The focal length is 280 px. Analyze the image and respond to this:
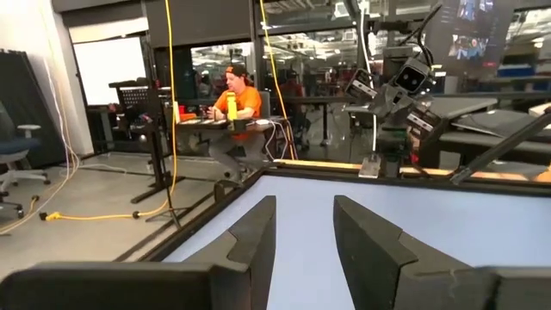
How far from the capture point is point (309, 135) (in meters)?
3.598

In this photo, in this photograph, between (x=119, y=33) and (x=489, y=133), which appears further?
(x=119, y=33)

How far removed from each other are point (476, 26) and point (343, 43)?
2366mm

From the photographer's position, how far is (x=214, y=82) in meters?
3.543

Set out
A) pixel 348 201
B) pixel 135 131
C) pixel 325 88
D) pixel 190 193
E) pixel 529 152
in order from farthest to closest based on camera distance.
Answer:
1. pixel 325 88
2. pixel 190 193
3. pixel 135 131
4. pixel 529 152
5. pixel 348 201

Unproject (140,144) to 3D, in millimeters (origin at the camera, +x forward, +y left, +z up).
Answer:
(4068, 2014, 198)

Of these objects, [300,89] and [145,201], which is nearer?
[145,201]

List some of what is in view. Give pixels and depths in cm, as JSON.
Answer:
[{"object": "desk", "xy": [203, 129], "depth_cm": 224.6}]

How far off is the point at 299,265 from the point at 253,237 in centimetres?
39.7

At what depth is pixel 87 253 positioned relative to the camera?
1901mm

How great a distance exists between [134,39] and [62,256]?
2.604m

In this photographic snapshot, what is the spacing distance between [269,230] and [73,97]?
16.055 feet

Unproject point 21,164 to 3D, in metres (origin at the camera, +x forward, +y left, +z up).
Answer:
(3.413, 3.173, -0.089)

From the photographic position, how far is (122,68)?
11.491 ft

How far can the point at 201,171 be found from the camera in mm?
3399

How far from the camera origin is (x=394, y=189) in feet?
2.298

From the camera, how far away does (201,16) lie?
10.392ft

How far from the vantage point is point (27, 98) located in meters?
3.551
